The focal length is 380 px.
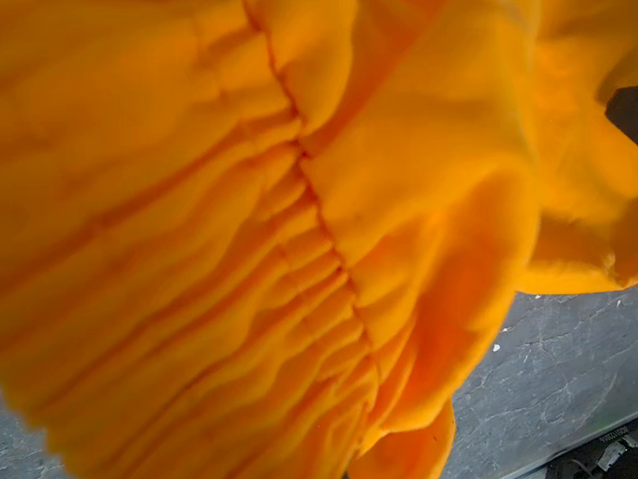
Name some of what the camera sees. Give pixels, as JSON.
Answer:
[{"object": "orange shorts", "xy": [211, 214]}]

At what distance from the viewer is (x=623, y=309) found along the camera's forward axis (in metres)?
0.429

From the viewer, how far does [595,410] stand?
47.7cm

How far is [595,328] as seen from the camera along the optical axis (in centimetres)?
42.1

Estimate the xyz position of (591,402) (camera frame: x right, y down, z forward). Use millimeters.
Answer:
(300, 168, 468)

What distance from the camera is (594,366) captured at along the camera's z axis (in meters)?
0.445

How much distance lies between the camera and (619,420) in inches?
20.16

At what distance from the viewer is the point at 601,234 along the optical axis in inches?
11.71

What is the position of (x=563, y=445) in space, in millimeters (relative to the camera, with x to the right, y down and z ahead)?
(274, 217, 477)

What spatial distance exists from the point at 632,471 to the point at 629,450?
0.026 m

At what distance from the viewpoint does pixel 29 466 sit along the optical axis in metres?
0.214

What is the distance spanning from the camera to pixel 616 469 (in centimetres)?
48.9
